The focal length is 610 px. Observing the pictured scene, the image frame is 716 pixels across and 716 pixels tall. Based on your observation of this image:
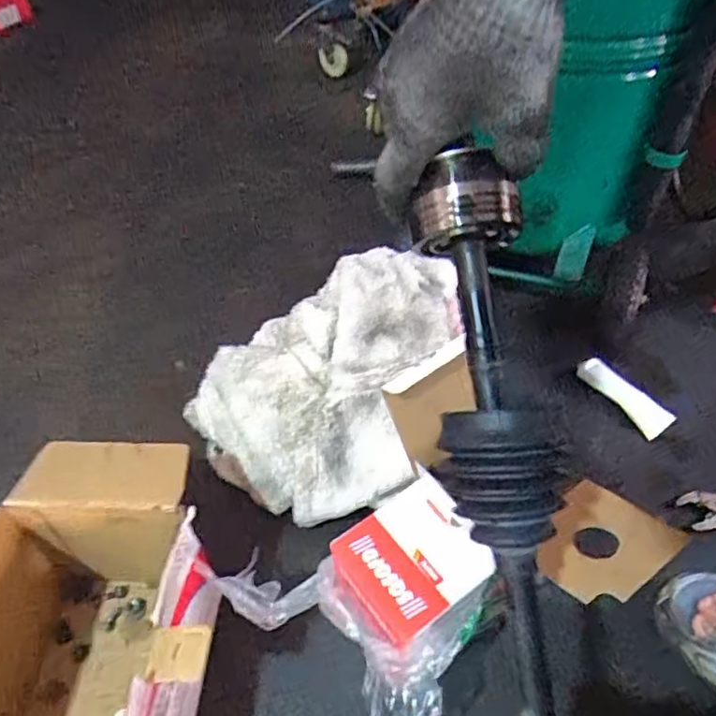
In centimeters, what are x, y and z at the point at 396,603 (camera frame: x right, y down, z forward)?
(3.3, 21.5, 52.8)

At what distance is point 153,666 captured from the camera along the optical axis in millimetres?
535

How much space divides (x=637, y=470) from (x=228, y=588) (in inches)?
22.64

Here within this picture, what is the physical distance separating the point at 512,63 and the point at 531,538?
0.904 feet

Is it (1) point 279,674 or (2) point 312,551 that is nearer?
(1) point 279,674

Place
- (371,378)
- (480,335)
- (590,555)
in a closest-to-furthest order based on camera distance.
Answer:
1. (480,335)
2. (590,555)
3. (371,378)

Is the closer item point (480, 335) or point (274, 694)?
point (480, 335)

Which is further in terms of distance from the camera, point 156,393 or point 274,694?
point 156,393

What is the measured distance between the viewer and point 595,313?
1.02 metres

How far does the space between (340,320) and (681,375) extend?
0.55m

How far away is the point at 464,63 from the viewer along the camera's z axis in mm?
339

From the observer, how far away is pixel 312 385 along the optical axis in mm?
773

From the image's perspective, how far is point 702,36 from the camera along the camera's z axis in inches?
30.04

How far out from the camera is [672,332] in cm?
104.0

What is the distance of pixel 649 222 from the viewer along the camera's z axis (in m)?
0.96

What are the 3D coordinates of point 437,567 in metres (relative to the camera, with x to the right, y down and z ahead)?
(0.072, 0.190, 0.548)

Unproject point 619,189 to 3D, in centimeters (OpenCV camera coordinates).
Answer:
(37.4, -24.1, 90.4)

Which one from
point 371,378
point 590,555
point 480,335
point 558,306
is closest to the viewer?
point 480,335

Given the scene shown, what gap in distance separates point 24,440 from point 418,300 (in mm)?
716

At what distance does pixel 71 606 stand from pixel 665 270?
101.4 cm

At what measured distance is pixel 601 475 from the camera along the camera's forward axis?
85.1cm

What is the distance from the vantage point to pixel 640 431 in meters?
0.90

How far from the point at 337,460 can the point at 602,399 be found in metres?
0.43
